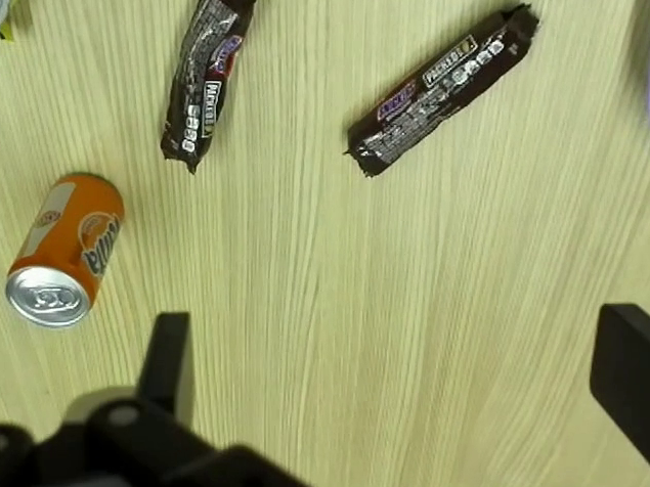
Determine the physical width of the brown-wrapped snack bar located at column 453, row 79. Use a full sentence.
The brown-wrapped snack bar located at column 453, row 79 measures 1.4 in across.

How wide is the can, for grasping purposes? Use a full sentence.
To fit around the can, the fingers should spread 2.1 in.

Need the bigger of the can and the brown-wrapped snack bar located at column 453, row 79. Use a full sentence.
Of the can and the brown-wrapped snack bar located at column 453, row 79, the object with the longer maximum extent is the brown-wrapped snack bar.

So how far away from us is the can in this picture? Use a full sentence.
Seen from the camera, the can lies at a depth of 18.1 in.

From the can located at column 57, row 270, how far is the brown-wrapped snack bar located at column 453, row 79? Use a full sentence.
A string stretched from the can located at column 57, row 270 to the brown-wrapped snack bar located at column 453, row 79 would measure 10.5 in.

